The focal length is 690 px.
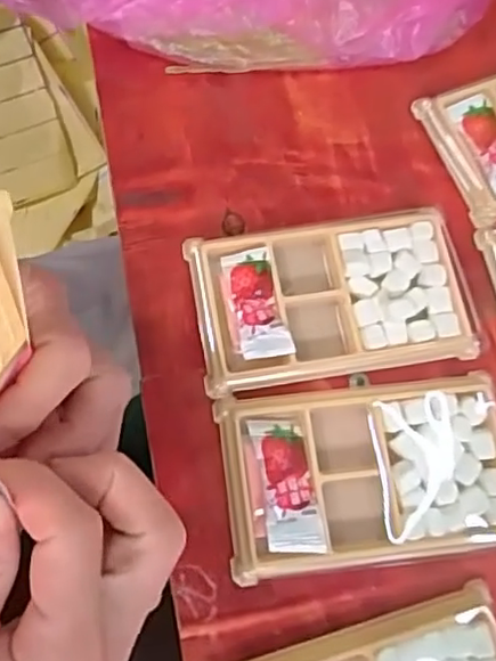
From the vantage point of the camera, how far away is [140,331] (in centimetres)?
35.4

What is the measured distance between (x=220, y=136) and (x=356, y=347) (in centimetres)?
13.4

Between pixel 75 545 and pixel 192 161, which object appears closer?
pixel 75 545

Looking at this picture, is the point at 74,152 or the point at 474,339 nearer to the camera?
the point at 474,339

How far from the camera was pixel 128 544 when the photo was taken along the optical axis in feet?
0.754

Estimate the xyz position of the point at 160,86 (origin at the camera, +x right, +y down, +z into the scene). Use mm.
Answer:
(-49, -138, 375)

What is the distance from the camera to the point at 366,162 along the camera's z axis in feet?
1.263

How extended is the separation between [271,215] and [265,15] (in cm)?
11.1

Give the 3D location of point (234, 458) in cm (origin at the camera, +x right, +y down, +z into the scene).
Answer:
(-0.7, 5.9, 34.1)

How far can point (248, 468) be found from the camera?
1.114ft

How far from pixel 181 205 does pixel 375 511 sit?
17.7 cm

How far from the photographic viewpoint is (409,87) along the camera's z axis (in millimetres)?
401

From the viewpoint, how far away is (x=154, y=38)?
359 millimetres

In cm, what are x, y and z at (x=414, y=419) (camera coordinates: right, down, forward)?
(7.9, 4.1, 35.4)

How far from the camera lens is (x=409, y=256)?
1.205ft

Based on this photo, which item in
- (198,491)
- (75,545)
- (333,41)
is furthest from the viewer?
(333,41)

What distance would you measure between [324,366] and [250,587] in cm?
10.6

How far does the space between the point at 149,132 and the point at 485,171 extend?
0.607 feet

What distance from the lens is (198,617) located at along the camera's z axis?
0.332 metres

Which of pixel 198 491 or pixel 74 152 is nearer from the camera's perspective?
pixel 198 491

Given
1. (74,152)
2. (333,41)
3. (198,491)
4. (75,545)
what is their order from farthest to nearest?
(74,152) → (333,41) → (198,491) → (75,545)

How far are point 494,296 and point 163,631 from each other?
1.636 ft

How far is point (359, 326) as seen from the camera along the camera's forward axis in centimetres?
35.7
